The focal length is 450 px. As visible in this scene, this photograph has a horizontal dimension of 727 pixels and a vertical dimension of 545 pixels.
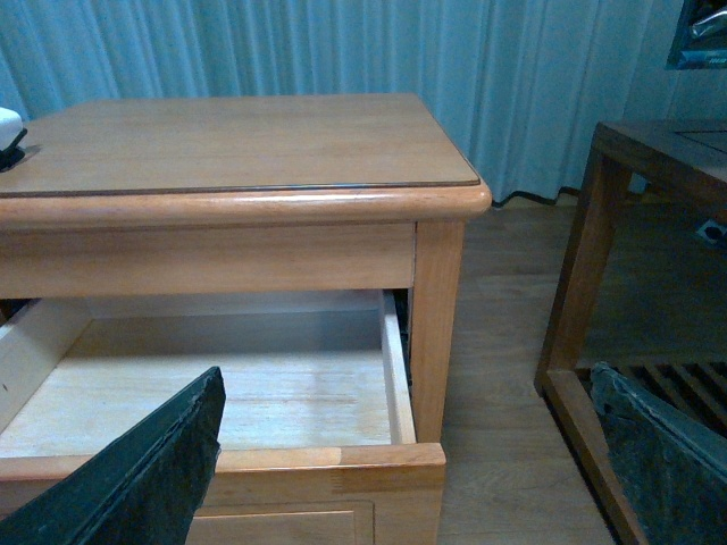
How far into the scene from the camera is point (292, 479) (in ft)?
0.785

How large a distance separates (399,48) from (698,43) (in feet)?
3.542

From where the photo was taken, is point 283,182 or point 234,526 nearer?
point 234,526

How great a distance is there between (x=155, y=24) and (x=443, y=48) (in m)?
0.784

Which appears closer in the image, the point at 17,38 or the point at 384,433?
the point at 384,433

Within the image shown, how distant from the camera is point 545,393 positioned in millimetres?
802

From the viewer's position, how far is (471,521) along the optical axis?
0.616 metres

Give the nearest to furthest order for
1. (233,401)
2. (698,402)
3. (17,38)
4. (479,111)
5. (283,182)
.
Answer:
1. (283,182)
2. (233,401)
3. (698,402)
4. (17,38)
5. (479,111)

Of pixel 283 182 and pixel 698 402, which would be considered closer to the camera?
pixel 283 182

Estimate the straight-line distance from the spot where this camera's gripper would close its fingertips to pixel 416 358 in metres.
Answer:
0.316

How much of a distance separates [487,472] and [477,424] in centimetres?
9.4

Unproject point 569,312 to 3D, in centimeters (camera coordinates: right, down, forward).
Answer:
(32.4, 5.5, 71.0)

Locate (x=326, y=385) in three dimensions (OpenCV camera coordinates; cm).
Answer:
(-3.6, 10.2, 43.0)

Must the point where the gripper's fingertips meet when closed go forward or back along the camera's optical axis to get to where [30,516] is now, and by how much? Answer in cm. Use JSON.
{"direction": "back", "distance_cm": 3.9}

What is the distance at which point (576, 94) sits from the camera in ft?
4.662

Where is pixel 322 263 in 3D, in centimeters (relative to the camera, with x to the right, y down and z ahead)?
(-3.3, -1.1, 35.4)

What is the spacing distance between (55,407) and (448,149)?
0.429 metres

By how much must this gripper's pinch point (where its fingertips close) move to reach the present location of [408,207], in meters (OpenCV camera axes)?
(0.023, -0.072, 0.217)

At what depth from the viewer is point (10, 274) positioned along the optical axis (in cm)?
35.1

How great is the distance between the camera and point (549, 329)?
0.757 m

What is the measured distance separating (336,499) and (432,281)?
181mm

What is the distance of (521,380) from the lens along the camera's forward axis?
33.33 inches

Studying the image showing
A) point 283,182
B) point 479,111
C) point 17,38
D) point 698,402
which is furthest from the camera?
point 479,111

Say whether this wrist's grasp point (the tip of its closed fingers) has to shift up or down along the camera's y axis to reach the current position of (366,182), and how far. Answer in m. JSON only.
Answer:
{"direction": "up", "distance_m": 0.091}

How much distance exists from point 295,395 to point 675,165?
44.4 centimetres

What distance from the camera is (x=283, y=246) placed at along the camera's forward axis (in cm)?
34.4

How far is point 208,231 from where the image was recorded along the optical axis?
1.097ft
